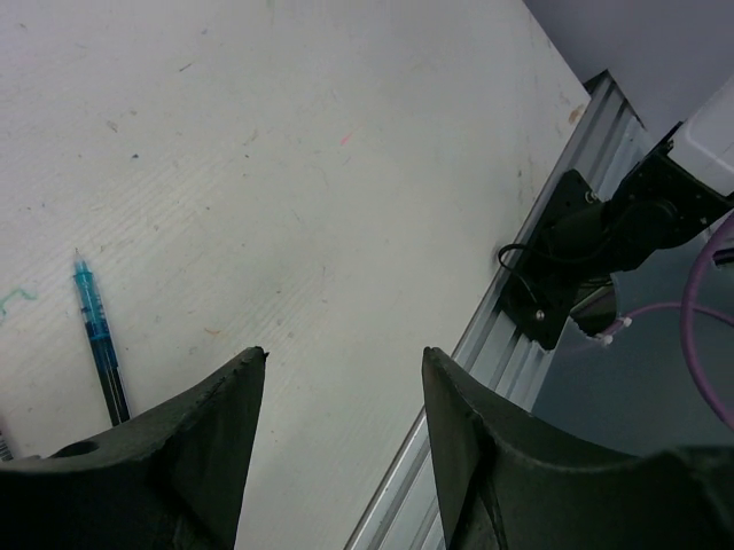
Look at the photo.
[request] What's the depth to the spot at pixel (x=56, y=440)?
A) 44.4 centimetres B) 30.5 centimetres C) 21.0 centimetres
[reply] C
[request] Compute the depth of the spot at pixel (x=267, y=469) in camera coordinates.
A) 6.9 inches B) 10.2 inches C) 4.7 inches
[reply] B
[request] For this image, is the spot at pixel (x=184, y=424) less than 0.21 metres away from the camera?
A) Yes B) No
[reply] A
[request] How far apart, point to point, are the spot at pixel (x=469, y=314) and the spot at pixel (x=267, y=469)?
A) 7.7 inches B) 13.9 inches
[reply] A
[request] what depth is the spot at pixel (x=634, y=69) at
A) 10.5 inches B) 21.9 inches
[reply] B
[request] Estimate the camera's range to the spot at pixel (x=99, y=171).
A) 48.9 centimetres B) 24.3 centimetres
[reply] B
